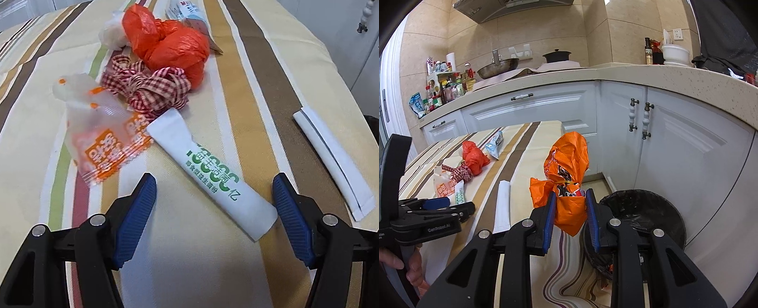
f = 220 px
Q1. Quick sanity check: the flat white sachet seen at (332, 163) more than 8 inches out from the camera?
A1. no

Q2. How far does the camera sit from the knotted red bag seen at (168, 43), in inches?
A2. 5.6

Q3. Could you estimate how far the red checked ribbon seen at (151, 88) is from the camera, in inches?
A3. 5.0

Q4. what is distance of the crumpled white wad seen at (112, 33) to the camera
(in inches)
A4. 6.8

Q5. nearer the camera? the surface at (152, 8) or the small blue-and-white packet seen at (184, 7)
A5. small blue-and-white packet seen at (184, 7)

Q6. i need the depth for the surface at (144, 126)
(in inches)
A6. 5.5

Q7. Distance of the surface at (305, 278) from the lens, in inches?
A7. 3.6

